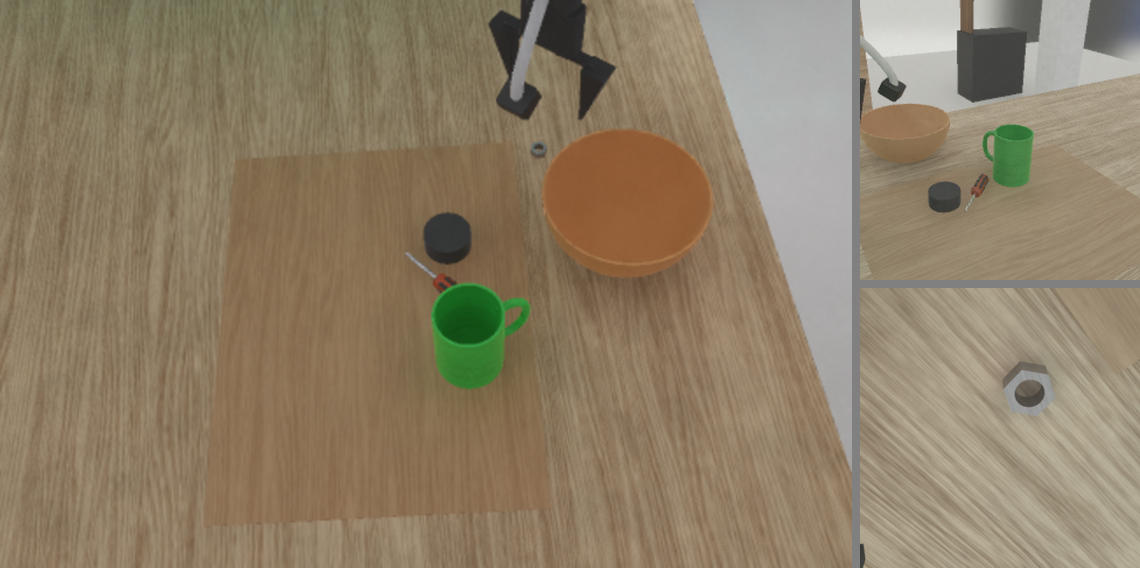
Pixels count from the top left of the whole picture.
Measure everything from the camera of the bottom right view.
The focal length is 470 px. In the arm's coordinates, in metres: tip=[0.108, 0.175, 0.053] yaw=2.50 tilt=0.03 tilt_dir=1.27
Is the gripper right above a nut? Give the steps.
Nut: at (1034, 400)
Spot straight below the gripper: (1017, 392)
Gap right in the picture ≈ 0.008 m
Gap up in the picture ≈ -0.002 m
Picture right, in the arm's axes = (cos(yaw), sin(yaw)) = (cos(2.50), sin(2.50)) = (-0.801, 0.598)
Picture up, in the arm's axes = (-sin(yaw), cos(yaw)) = (-0.598, -0.801)
Move = gap right × picture right + gap up × picture up = 0.008 × (-0.801, 0.598) + (-0.002) × (-0.598, -0.801) = (-0.005, 0.006) m
Target = tip + move = (0.108, 0.175) + (-0.005, 0.006) = (0.103, 0.181) m
Distance to move = √((-0.005)² + 0.006²) = 0.008 m
Lined up (within 0.02 m)? 0.008 < 0.02, so yes
